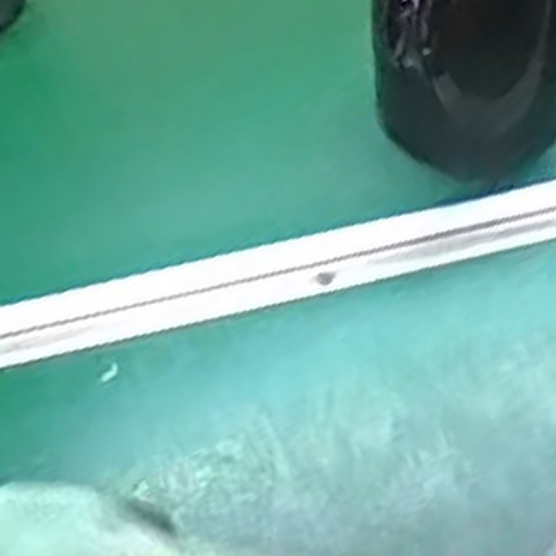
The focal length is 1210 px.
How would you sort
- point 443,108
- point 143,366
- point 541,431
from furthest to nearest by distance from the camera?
point 443,108 > point 143,366 > point 541,431

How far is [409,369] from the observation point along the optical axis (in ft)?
2.212

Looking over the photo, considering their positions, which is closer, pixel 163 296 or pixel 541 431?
pixel 541 431

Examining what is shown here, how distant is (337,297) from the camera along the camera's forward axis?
2.359 ft

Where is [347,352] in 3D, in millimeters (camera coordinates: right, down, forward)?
(40, 42, 687)

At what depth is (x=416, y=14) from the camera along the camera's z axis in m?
0.670

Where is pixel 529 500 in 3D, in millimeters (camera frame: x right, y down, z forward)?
(128, 113, 614)

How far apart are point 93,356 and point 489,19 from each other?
32.4 centimetres

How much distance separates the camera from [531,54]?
2.531 ft

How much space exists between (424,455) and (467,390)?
0.049 m

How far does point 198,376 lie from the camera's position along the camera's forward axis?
2.264ft

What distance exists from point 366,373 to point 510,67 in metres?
0.238

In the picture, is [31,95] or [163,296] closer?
[163,296]

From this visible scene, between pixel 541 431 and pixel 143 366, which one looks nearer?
pixel 541 431

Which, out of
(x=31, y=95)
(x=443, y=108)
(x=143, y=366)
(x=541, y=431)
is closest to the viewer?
(x=541, y=431)

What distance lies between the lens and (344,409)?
0.658 meters

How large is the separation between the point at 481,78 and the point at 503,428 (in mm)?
253

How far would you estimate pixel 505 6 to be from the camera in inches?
29.84

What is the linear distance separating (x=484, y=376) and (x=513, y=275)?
0.256ft

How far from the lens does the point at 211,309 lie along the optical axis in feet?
2.371

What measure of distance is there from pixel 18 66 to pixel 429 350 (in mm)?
422

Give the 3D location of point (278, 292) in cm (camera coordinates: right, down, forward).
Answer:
(0.1, 0.8, 72.2)

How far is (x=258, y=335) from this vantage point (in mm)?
704
